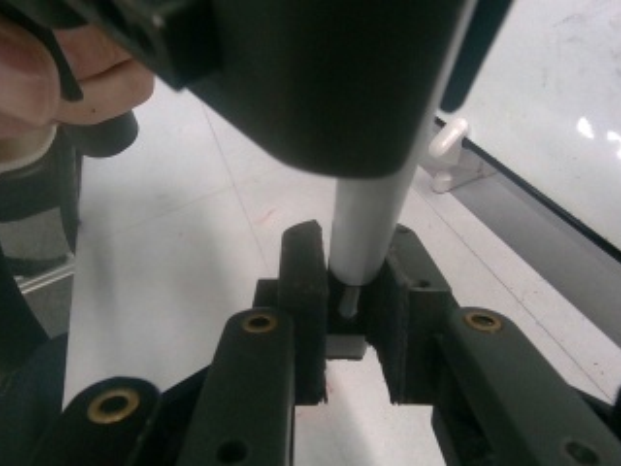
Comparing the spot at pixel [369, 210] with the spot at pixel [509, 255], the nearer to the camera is the spot at pixel [369, 210].
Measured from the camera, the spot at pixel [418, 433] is 15.1 cm away.
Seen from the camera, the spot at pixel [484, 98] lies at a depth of 20.6 cm.
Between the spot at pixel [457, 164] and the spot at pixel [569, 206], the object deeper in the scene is the spot at pixel [457, 164].
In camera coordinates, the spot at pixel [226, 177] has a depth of 28.2 cm.
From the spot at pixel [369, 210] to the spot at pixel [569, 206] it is 13.1 cm.
